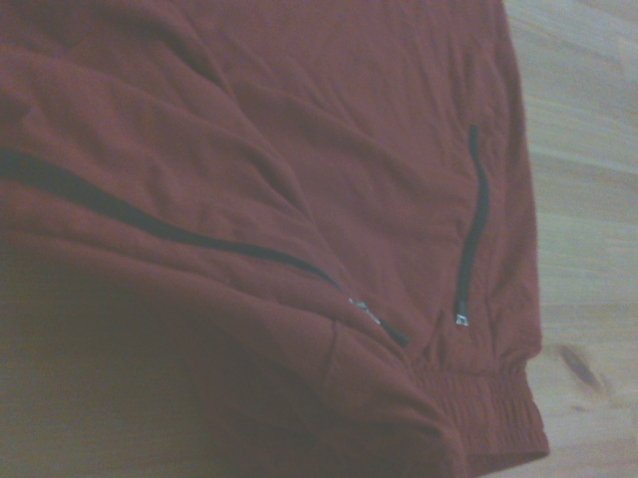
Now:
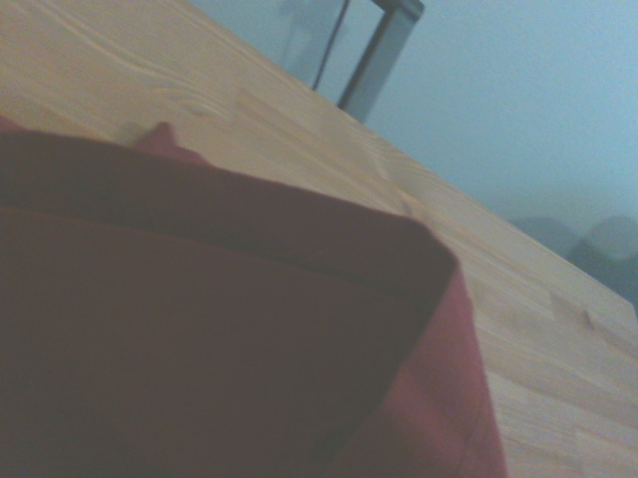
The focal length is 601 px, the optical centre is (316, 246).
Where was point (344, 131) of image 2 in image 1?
out of view
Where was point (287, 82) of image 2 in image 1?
out of view
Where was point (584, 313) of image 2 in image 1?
out of view
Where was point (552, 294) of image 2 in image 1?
out of view
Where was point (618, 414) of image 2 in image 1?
out of view
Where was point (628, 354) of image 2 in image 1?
out of view
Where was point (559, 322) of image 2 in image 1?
out of view
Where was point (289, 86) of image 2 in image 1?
out of view
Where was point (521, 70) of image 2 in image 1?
out of view
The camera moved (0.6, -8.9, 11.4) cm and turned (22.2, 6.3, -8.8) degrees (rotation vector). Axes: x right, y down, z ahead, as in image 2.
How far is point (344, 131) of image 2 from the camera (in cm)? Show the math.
Same point in image 1: out of view, so can't triangulate
Depth ≈ 44.9 cm
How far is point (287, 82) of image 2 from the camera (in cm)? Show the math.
Same point in image 1: out of view, so can't triangulate
Depth ≈ 43.1 cm
